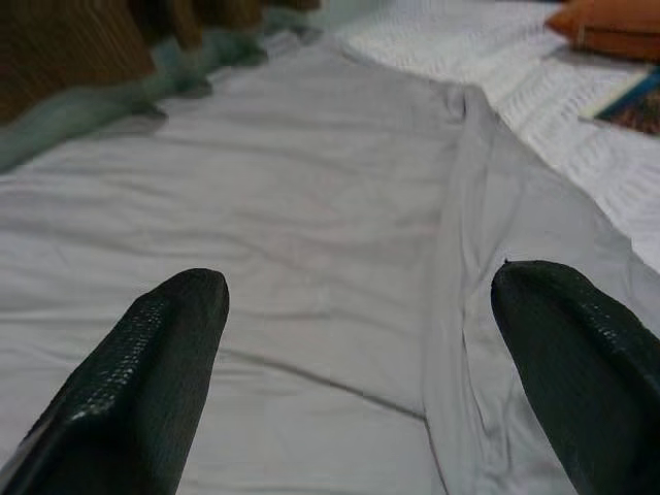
Prompt: Let me know the depth of point 179,237. Give it in inches. Answer in JSON.
Response: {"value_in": 20.9}

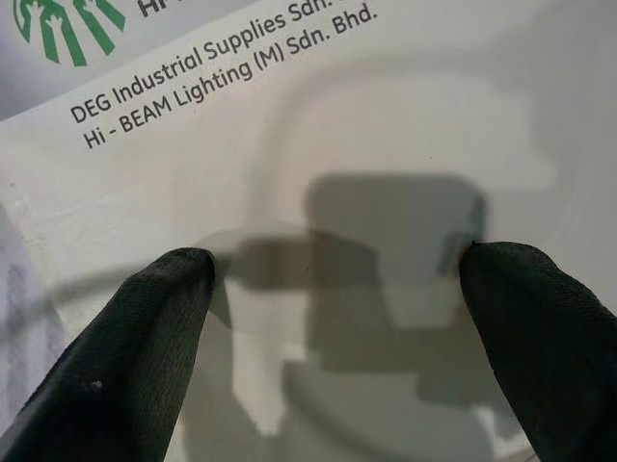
Prompt: Let me know the depth of point 341,389. Give it in inches. Answer in JSON.
Response: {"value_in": 4.3}

